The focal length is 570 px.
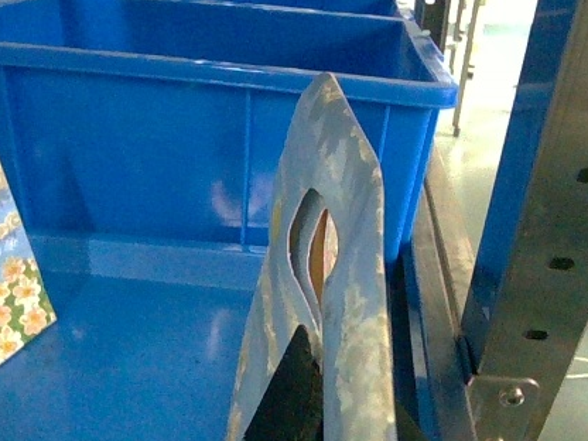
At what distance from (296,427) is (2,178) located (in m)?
0.35

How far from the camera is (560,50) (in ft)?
0.75

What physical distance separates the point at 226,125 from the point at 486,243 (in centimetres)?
20.0

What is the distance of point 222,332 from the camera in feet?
1.34

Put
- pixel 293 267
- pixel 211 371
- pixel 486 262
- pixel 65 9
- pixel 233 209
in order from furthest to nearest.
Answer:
1. pixel 65 9
2. pixel 233 209
3. pixel 211 371
4. pixel 486 262
5. pixel 293 267

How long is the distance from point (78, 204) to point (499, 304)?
33.4 centimetres

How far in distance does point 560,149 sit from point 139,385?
0.910ft

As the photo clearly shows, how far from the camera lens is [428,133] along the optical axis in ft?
1.37

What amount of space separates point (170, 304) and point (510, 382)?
245 mm

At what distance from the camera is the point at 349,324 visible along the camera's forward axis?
0.08 meters

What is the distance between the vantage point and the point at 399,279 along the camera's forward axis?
0.47m

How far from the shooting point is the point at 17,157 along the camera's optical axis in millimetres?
446

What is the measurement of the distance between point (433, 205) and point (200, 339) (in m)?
0.28

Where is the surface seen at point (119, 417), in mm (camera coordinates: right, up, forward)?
(-105, -119, 337)

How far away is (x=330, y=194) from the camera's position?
10.7cm

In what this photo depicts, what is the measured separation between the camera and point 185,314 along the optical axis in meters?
0.43

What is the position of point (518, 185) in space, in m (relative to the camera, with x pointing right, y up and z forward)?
(0.105, 0.016, 0.270)

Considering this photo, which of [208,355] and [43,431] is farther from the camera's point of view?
[208,355]

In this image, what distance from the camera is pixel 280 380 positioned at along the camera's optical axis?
0.262 feet

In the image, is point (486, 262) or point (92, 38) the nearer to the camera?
point (486, 262)

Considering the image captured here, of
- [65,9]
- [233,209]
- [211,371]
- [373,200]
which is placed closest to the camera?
[373,200]

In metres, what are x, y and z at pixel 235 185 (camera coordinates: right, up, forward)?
(-0.045, 0.026, 0.438)

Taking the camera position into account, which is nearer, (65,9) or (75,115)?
(75,115)
